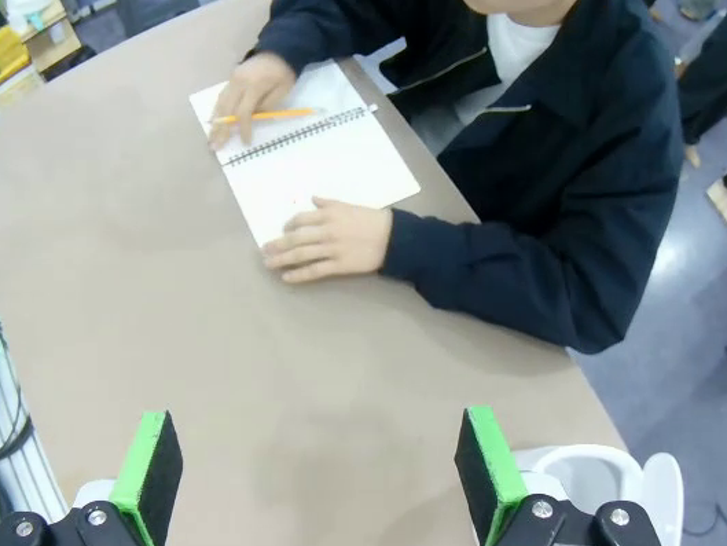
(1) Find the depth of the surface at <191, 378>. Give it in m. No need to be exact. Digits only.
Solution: 0.51
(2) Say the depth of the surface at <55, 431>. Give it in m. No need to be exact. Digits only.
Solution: 0.48
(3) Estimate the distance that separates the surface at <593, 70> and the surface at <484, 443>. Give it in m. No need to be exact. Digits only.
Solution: 0.49
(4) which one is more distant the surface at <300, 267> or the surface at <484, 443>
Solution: surface at <300, 267>
